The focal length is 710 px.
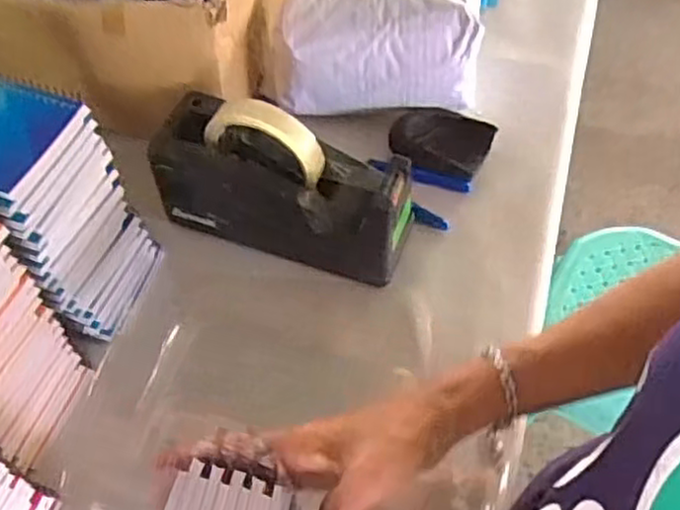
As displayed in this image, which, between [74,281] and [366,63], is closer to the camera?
[74,281]

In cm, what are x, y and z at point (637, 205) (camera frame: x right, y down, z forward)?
(66.5, -11.2, 161.8)

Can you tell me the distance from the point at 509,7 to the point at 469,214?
29.2cm

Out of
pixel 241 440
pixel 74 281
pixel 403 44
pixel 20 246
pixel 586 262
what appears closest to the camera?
pixel 241 440

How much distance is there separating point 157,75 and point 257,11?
139 millimetres

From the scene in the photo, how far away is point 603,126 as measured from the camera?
67.55 inches

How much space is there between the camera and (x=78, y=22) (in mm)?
533

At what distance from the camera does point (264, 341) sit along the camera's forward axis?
0.566 m

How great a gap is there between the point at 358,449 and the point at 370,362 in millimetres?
173

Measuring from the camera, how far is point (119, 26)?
0.533m

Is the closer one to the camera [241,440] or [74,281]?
[241,440]

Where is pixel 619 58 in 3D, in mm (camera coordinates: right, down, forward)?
(696, -490, 1800)

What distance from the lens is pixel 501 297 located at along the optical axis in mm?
576

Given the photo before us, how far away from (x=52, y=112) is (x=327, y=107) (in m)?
0.271

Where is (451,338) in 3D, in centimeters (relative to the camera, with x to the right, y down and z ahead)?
(8.7, 6.6, 56.2)

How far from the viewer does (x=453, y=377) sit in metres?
0.403

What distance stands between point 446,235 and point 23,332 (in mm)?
334

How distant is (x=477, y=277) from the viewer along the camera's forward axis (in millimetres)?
584

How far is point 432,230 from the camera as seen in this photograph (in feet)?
1.977

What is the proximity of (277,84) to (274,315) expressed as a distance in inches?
9.13

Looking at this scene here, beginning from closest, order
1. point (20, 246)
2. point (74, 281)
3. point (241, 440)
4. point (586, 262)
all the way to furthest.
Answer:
point (241, 440), point (20, 246), point (74, 281), point (586, 262)

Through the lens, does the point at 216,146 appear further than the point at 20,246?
Yes

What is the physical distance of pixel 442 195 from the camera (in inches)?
24.38
